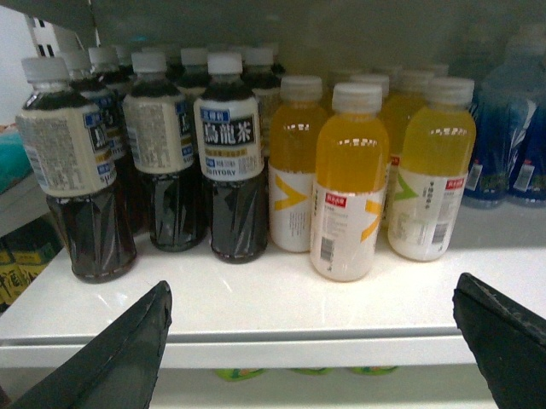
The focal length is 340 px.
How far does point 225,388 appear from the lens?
1.612ft

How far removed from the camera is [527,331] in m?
0.072

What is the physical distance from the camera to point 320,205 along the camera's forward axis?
30.4 cm

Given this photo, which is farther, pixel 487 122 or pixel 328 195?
pixel 487 122

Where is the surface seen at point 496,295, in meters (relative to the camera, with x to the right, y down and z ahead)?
(0.055, 0.021, 0.085)

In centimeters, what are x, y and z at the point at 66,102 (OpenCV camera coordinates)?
(-16.5, -8.6, 26.2)

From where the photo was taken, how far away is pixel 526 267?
13.99 inches

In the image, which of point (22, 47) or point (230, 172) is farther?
point (22, 47)

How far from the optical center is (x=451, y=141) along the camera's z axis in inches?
11.72

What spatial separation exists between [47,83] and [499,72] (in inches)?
20.07

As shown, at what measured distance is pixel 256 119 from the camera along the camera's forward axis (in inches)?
11.82

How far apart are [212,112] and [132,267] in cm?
18.9

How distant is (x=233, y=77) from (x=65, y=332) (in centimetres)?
26.2

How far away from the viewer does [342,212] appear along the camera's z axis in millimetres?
295

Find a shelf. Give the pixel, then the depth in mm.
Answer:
(255,348), 286 mm

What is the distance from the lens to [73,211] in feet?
0.962

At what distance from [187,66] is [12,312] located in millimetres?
294

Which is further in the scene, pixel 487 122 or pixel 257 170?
pixel 487 122
